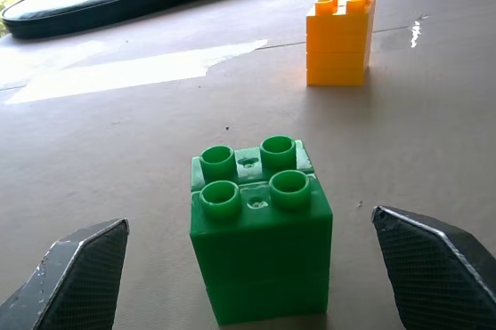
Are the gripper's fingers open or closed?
Open
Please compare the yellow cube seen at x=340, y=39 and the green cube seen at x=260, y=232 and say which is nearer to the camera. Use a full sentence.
Of the yellow cube seen at x=340, y=39 and the green cube seen at x=260, y=232, the shallower in depth is the green cube.
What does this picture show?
A green toy block with round studs sits between two dark gripper fingers on a greyish surface, with a yellow-orange block farther back.
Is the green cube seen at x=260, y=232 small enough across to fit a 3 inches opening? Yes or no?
Yes.
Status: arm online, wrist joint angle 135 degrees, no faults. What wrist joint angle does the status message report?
135 degrees
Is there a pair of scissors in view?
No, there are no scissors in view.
